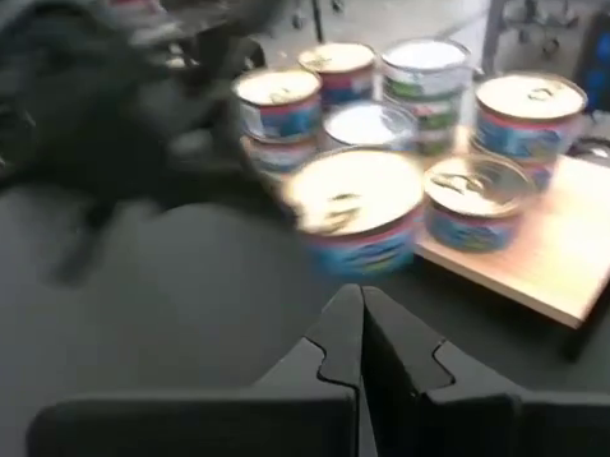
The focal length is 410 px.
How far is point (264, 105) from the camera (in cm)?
38.9
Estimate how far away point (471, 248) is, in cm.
32.9
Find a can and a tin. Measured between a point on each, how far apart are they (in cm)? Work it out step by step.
Can: pixel (277, 92), depth ≈ 40.2 cm
Tin: pixel (479, 188), depth ≈ 32.4 cm
Gap in the image plane ≈ 19.6 cm
Depth gap = 40.2 - 32.4 = 7.8 cm
Total distance = sqrt(gap in the image plane^2 + depth gap^2) = sqrt(19.6^2 + 7.8^2) = 21.1 cm
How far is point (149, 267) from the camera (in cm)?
42.4
